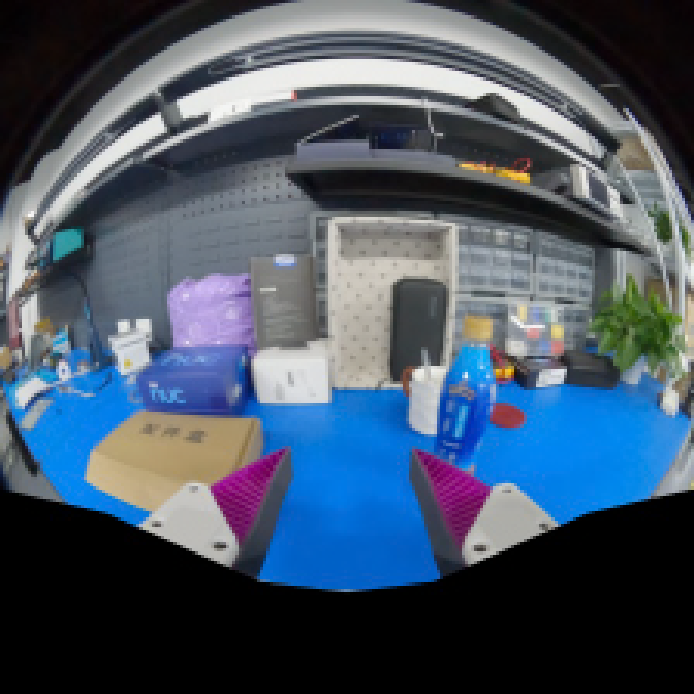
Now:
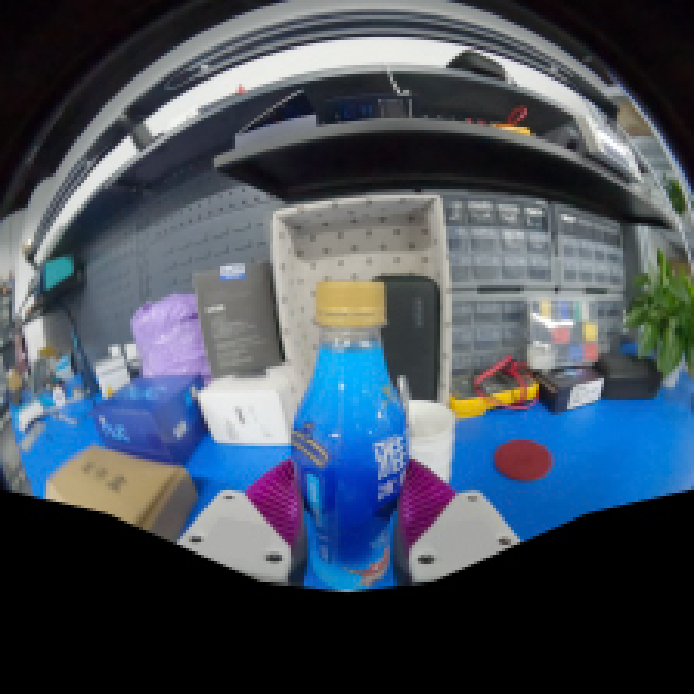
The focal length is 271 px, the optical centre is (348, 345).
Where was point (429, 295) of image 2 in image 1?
[440, 295]
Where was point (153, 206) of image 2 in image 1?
[180, 187]
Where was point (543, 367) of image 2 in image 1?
[518, 354]
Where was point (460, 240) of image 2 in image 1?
[462, 254]
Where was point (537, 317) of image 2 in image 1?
[514, 318]
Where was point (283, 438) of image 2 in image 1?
[325, 398]
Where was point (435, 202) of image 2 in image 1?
[452, 229]
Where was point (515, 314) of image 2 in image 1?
[498, 313]
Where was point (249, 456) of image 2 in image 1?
[297, 412]
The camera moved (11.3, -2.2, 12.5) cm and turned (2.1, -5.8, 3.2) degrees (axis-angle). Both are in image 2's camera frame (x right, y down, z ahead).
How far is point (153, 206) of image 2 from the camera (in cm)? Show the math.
Same point in image 1: (180, 187)
Lens distortion: too large to triangulate
Estimated depth ≈ 62.1 cm
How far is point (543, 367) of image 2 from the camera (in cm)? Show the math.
Same point in image 1: (518, 354)
Lens distortion: too large to triangulate
Estimated depth ≈ 40.2 cm
